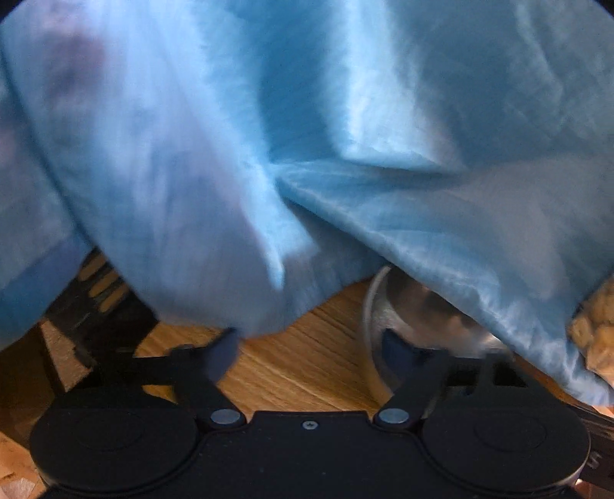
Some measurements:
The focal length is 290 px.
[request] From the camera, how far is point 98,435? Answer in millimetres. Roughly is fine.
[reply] Roughly 40mm.
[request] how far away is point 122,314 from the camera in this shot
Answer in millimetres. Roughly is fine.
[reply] Roughly 160mm.
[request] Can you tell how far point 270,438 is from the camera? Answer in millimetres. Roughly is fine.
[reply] Roughly 51mm.
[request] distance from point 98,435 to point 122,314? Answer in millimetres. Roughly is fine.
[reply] Roughly 144mm.
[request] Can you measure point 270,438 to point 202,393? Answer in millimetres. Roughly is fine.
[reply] Roughly 26mm.
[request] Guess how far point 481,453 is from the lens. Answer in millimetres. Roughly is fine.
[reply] Roughly 40mm.
